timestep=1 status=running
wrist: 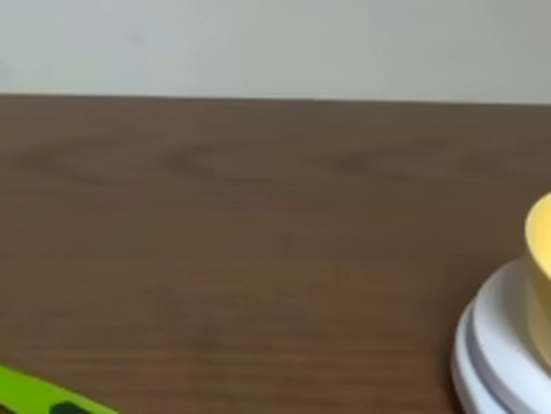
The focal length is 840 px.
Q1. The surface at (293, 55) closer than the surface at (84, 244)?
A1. No.

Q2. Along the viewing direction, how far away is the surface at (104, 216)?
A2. 47 centimeters.

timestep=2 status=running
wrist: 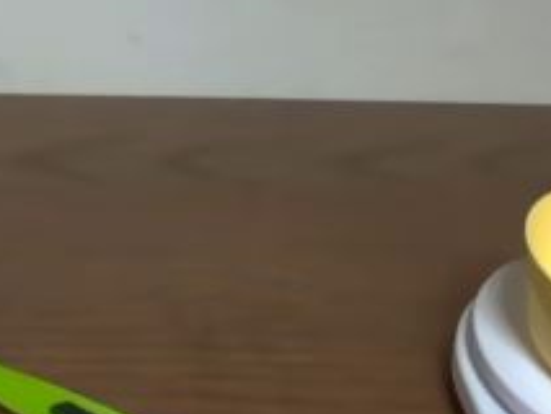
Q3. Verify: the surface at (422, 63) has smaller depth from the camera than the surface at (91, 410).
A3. No.

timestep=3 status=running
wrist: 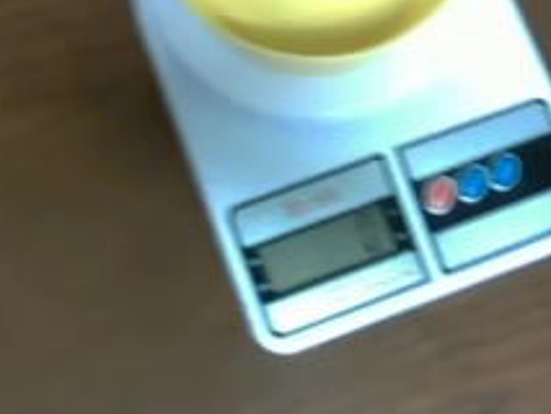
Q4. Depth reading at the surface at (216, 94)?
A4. 34 centimeters.

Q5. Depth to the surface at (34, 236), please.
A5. 35 centimeters.

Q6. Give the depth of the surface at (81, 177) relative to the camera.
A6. 36 centimeters.

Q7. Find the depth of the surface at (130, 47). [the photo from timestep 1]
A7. 59 centimeters.

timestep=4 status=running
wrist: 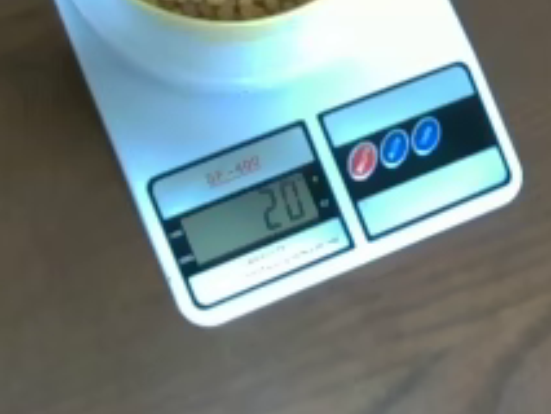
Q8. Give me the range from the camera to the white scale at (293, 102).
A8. 34 centimeters.

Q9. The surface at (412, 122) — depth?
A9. 34 centimeters.

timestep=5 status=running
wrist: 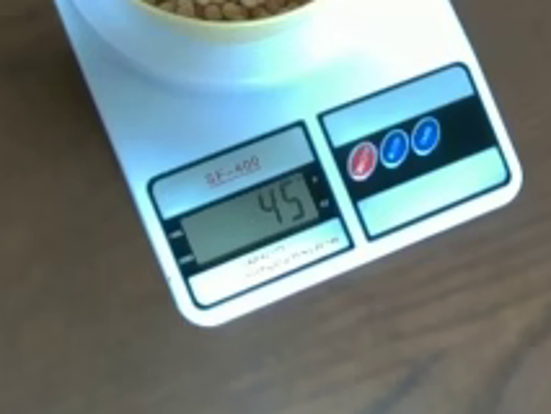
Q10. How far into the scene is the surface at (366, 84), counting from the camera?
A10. 34 centimeters.

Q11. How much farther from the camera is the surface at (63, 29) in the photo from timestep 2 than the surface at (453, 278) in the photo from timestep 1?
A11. 14 centimeters.

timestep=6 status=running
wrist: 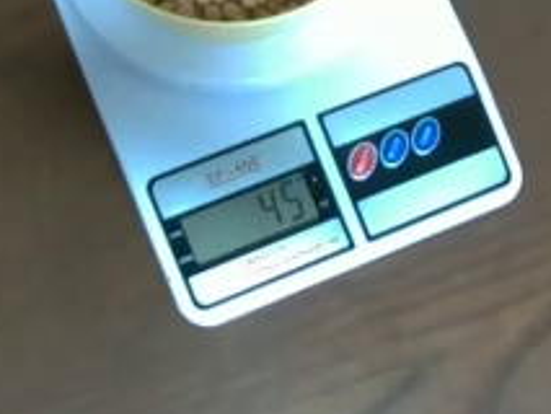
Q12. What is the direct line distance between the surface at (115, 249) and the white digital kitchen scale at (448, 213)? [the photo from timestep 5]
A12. 14 centimeters.

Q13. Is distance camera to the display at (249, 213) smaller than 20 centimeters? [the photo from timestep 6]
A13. No.

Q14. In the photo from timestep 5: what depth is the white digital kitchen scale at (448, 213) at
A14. 34 centimeters.

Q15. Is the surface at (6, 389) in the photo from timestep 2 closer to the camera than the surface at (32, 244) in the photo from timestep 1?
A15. Yes.

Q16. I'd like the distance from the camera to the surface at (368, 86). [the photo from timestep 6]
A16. 34 centimeters.

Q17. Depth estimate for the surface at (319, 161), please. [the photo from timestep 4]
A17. 34 centimeters.

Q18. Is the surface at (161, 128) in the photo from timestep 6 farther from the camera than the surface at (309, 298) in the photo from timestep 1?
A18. No.

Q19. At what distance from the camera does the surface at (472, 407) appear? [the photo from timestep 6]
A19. 34 centimeters.

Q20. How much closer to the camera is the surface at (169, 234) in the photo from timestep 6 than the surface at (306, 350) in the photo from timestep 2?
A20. 5 centimeters.

